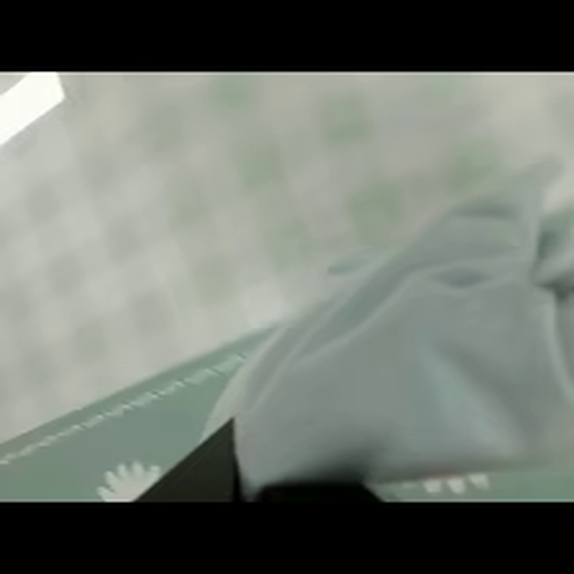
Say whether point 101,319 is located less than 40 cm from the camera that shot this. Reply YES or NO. NO.
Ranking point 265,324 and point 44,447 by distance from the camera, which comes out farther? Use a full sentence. Measured from the camera, the farther of point 265,324 and point 44,447 is point 44,447.
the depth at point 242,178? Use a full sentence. In this image, the depth of point 242,178 is roughly 54.7 cm.
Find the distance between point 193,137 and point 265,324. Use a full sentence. The vector from point 193,137 to point 265,324 has a length of 19.2 cm.
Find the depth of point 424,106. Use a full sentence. Seen from the camera, point 424,106 lies at a depth of 47.6 cm.
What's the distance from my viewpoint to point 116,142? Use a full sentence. From the viewpoint of this photo, point 116,142 is 59.4 cm away.
